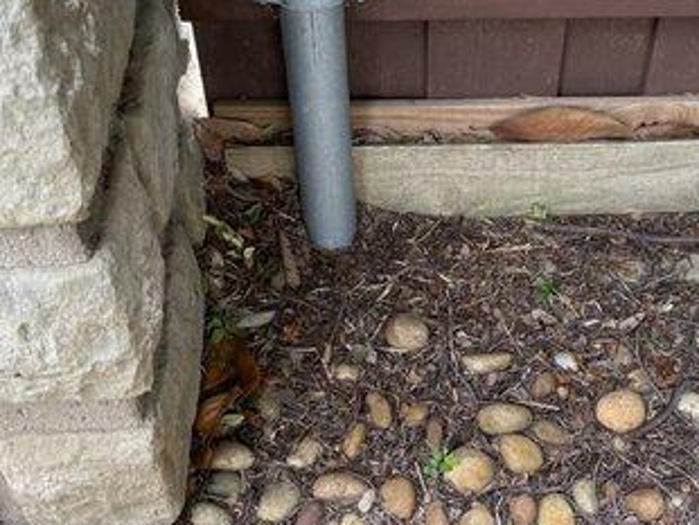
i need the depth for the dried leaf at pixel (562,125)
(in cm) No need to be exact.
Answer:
Roughly 145 centimetres.
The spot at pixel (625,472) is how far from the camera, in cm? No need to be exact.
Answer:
Looks like 133 centimetres.
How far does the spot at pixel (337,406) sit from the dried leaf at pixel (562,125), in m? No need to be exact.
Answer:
That's roughly 0.34 metres.
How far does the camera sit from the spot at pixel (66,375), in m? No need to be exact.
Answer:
Somewhere near 1.08 metres.
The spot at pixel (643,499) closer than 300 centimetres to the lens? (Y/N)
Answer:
Y
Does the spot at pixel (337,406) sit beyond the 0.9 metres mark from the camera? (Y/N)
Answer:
Y
